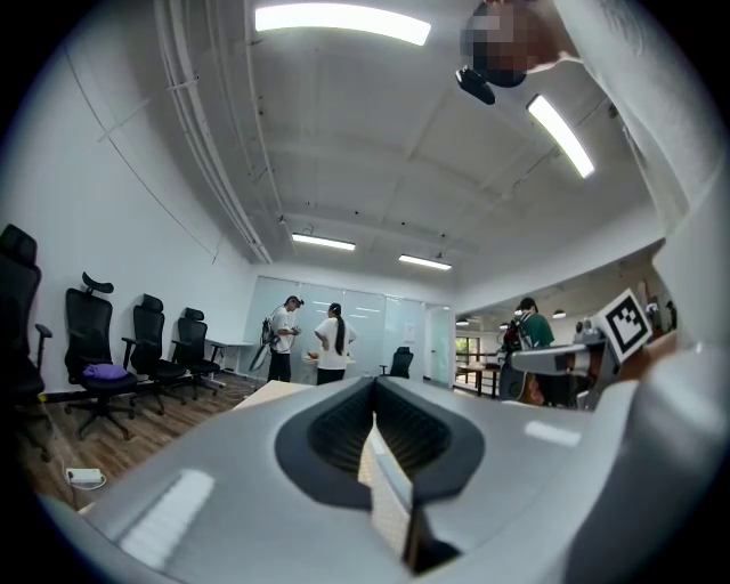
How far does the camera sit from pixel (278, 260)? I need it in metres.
About 3.802m.
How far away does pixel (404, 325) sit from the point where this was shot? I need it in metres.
About 4.033m.
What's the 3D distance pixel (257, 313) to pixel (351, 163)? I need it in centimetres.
About 344.9cm.
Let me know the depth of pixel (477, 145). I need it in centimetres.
About 176.7cm.
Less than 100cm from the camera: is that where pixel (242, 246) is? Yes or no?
No.
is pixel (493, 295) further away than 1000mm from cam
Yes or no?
Yes.
